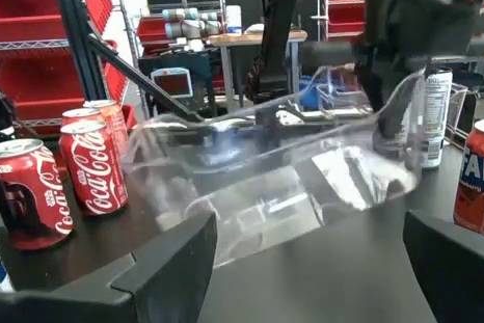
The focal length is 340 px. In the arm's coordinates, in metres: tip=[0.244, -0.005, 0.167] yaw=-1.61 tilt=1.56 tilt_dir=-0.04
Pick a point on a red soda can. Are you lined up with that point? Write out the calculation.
Red soda can: at (89, 155)
Where the gripper would land if it went straight down: below the image
Error right in the image ≈ -0.260 m
Error up in the image ≈ 0.310 m
Image right, in the arm's axes = (cos(yaw), sin(yaw)) = (cos(-1.61), sin(-1.61)) = (-0.039, -0.999)
Image up, in the arm's axes = (-sin(yaw), cos(yaw)) = (0.999, -0.039)
Move = error right × image right + error up × image up = -0.260 × (-0.039, -0.999) + 0.310 × (0.999, -0.039) = (0.320, 0.248) m
Target = tip + move = (0.244, -0.005) + (0.320, 0.248) = (0.564, 0.243) m
Length of the move = √(0.320² + 0.248²) = 0.405 m
Lined up (within 0.02 m)? 0.405 ≥ 0.02, so no
